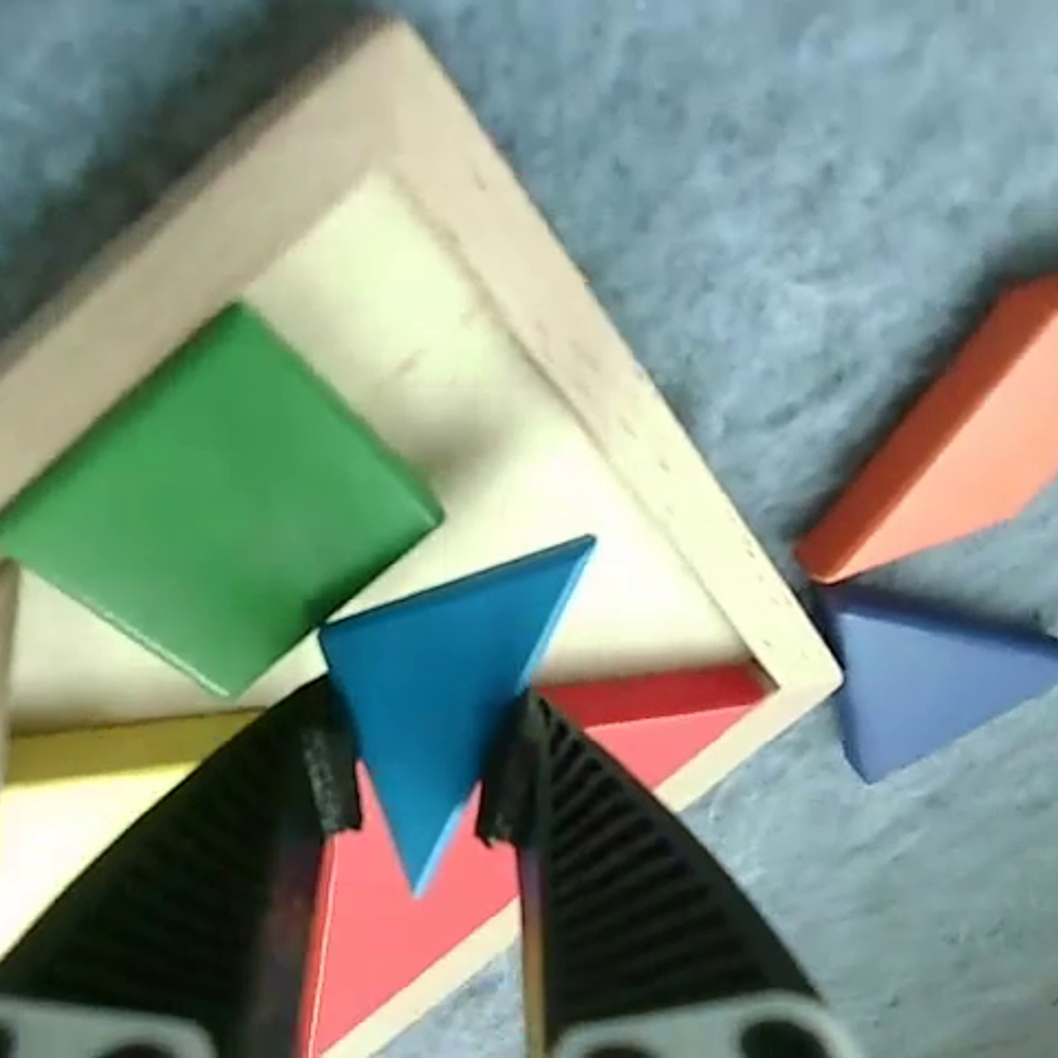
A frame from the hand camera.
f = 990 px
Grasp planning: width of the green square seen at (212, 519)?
About 0.033 metres, judging by the image.
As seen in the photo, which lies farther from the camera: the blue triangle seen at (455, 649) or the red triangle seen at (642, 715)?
My answer is the red triangle.
